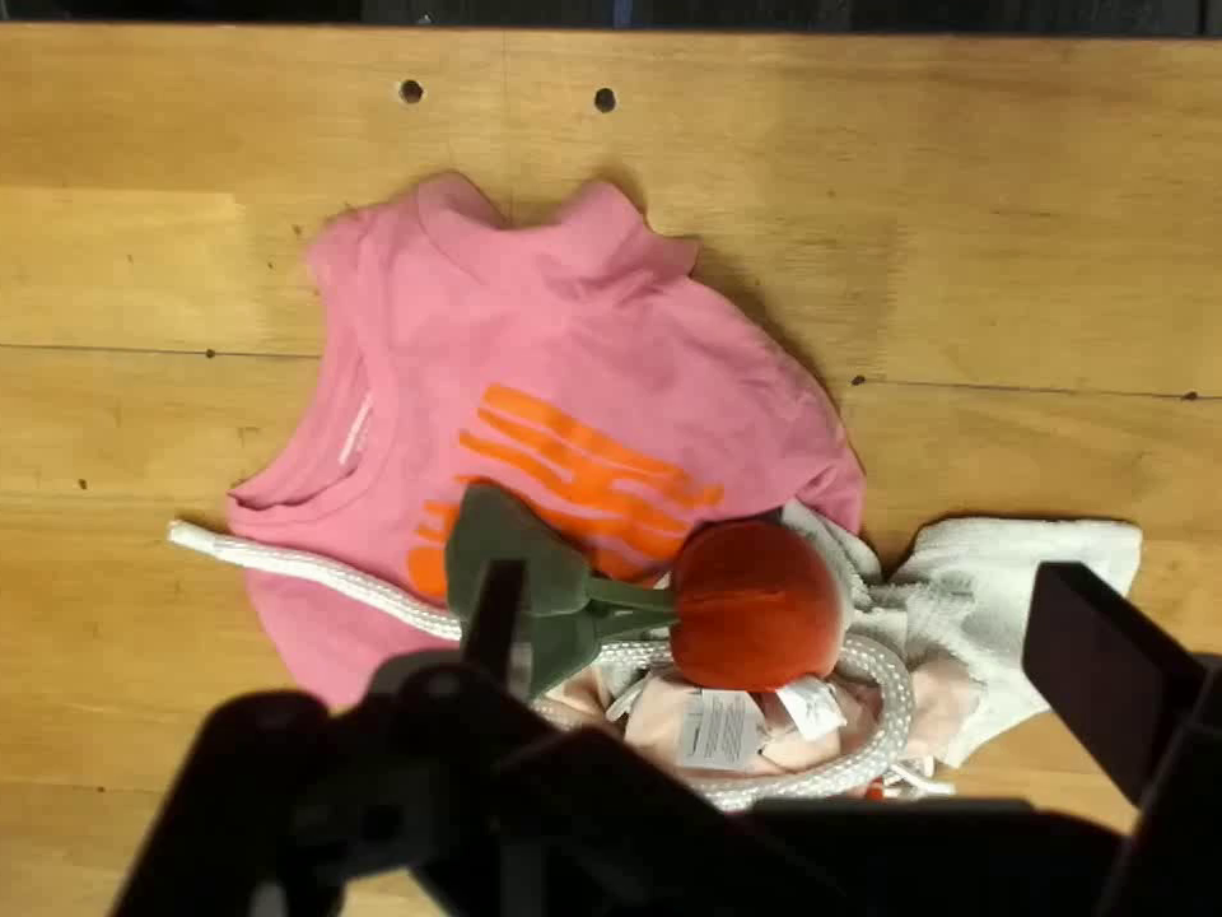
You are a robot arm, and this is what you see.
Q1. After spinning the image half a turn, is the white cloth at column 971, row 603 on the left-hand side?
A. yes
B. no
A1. A.

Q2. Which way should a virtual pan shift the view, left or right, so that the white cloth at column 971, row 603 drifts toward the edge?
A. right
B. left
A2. B.

